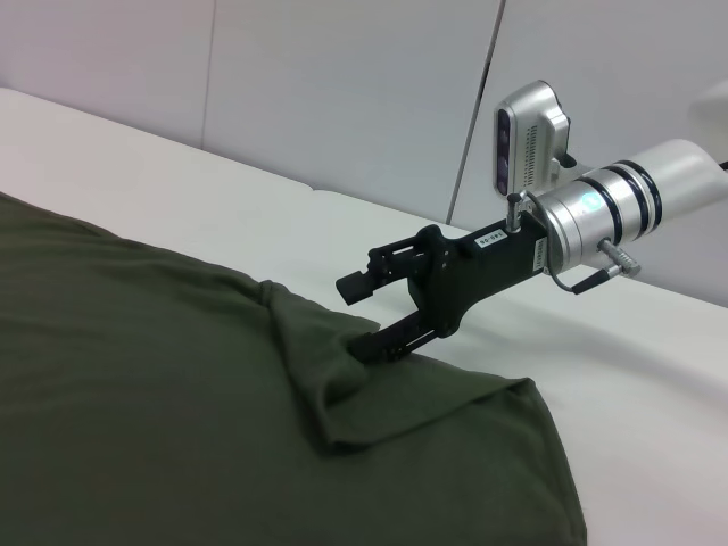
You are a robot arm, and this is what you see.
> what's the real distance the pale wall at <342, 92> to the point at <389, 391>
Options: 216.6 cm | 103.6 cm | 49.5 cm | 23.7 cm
49.5 cm
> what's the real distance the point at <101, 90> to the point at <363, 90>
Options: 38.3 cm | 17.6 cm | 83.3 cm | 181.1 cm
38.3 cm
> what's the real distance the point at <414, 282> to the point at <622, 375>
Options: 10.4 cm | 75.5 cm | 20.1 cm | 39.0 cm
20.1 cm
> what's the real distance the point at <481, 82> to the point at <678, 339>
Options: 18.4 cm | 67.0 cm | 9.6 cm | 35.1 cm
35.1 cm
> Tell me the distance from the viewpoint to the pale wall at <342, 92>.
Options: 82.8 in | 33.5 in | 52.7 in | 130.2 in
33.5 in
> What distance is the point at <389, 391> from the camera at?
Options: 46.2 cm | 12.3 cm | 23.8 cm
46.2 cm
